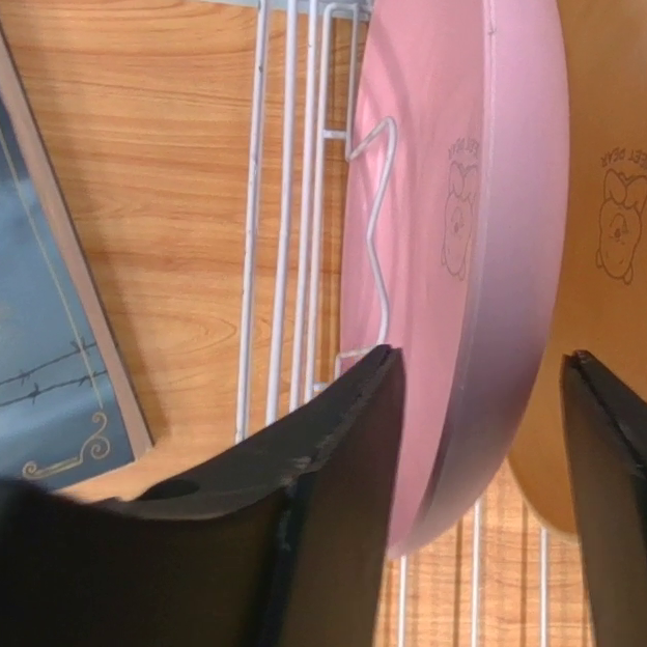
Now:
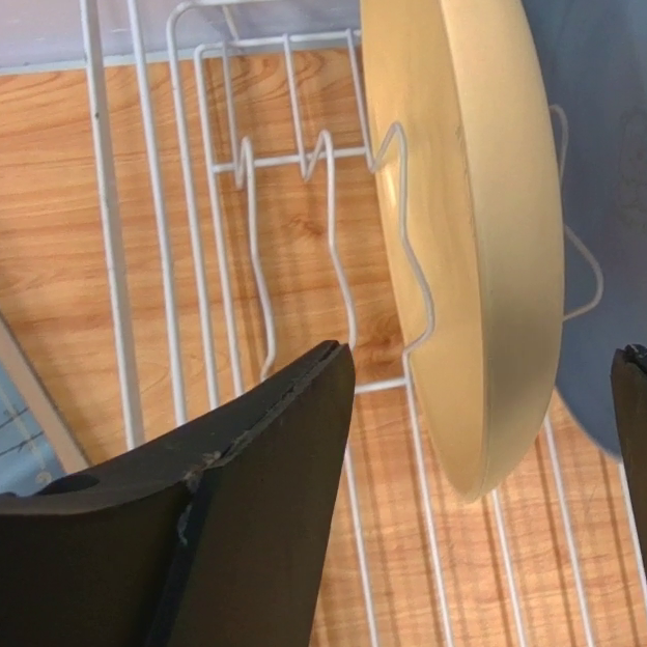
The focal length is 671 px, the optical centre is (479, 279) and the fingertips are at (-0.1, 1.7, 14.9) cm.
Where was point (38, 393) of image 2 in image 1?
[104, 329]
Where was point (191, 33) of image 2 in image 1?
out of view
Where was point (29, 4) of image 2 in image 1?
out of view
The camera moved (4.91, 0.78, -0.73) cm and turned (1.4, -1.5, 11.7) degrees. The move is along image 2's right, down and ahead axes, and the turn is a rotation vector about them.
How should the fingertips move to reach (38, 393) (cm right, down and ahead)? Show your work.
In image 1: (104, 329)
Lens distortion: small
With the camera's turn undone = (104, 329) rotated by (-1.4, 1.5, -11.7) degrees = (145, 417)
Disparity in x = 145 - 38 = 107 px
Pixels from centre = 145 - 479 = -334 px
Depth = (focal length * move right - pixels from centre * move ahead) / disparity = (671 * 4.91 - (-334) * (-0.73)) / 107 = (3294.61 - 243.82) / 107 = 3050.79 / 107 = 28.5 cm
Right of the camera: about -19.0 cm
Down from the camera: about 4.9 cm
From the fingertips = (right, down, depth) - fingertips = (-19.0, 4.9, 28.5) - (-0.1, 1.7, 14.9) = (-18.9, 3.2, 13.6) cm
Would the fingertips close on that exact spot? no
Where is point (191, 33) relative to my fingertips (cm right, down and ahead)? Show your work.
In image 1: out of view, so can't triangulate
Depth by eye: about 30.8 cm
Right of the camera: about -13.4 cm
Down from the camera: about -11.4 cm
From the fingertips = (right, down, depth) - fingertips = (-13.4, -11.4, 30.8) - (-0.1, 1.7, 14.9) = (-13.3, -13.1, 15.9) cm
Would the fingertips close on that exact spot? no
